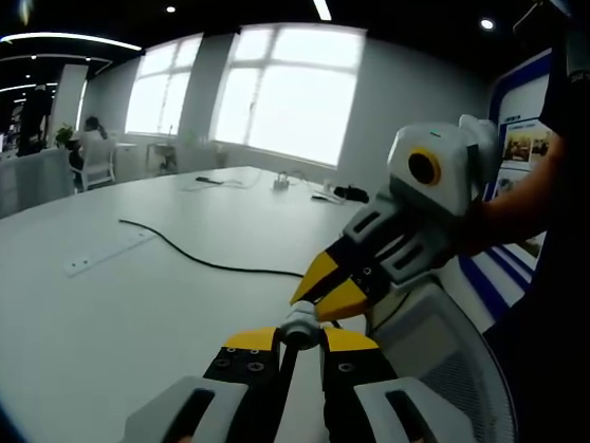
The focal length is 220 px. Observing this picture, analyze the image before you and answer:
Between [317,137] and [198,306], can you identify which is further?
[317,137]

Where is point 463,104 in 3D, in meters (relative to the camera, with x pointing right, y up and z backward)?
(1.817, 1.296, -1.660)

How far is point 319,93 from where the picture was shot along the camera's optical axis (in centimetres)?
228.0

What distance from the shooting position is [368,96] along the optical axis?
206.6cm

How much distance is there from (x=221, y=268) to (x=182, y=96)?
364.3 cm

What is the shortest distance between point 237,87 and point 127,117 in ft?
9.78

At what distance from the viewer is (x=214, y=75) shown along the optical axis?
262.5cm

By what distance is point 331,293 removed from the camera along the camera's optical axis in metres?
0.15

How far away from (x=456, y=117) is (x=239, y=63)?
9.329 ft

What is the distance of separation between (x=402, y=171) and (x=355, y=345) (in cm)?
13.2

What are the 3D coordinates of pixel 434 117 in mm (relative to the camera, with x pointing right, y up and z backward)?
(1463, 1112, -1852)

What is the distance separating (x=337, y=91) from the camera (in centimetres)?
220.2

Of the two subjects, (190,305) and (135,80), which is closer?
(190,305)

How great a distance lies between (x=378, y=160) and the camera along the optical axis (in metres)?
2.20

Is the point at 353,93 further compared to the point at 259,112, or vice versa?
the point at 259,112

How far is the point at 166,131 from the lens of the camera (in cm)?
315.3

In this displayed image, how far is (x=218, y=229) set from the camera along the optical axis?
68.6 cm

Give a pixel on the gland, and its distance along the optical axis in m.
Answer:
(299, 325), 0.104 m
